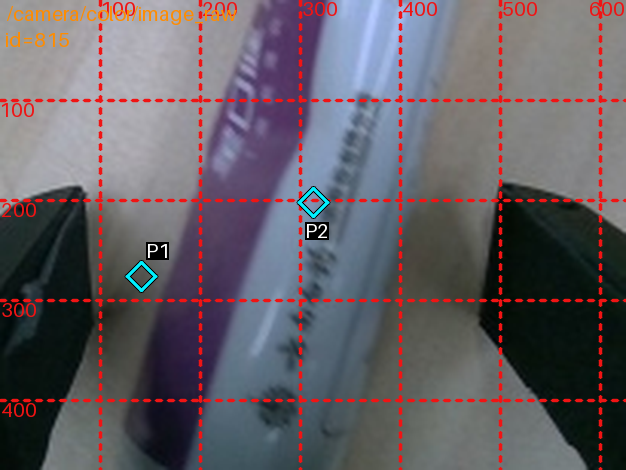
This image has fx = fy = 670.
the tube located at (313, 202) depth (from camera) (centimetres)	7.9
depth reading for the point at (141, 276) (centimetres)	11.0
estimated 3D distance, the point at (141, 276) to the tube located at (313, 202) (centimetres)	4.4
